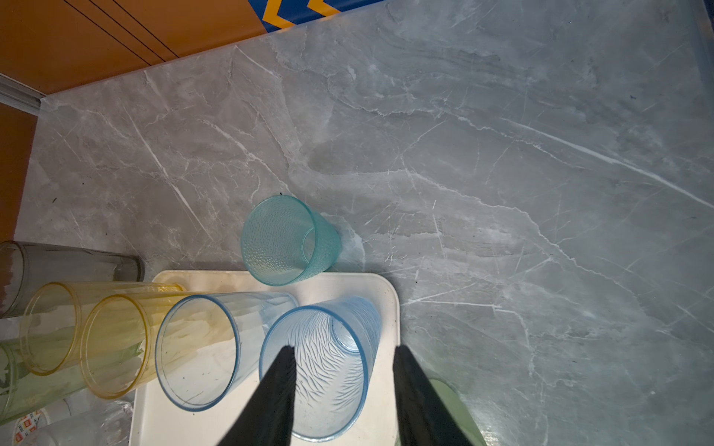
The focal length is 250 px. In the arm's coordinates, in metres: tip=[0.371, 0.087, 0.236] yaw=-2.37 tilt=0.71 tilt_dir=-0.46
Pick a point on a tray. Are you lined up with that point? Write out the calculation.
Tray: at (162, 425)
Going straight down, the gripper lands at: (394, 296)
Gap right in the image ≈ -0.336 m
Gap up in the image ≈ -0.176 m
Image right, in the arm's axes = (cos(yaw), sin(yaw)) = (cos(-2.37), sin(-2.37)) = (-0.717, -0.697)
Image up, in the arm's axes = (-sin(yaw), cos(yaw)) = (0.697, -0.717)
Move = gap right × image right + gap up × image up = -0.336 × (-0.717, -0.697) + (-0.176) × (0.697, -0.717) = (0.118, 0.360) m
Target = tip + move = (0.371, 0.087) + (0.118, 0.360) = (0.489, 0.447) m
Length of the move = √(0.118² + 0.360²) = 0.379 m
Lined up (within 0.02 m)? 0.379 ≥ 0.02, so no
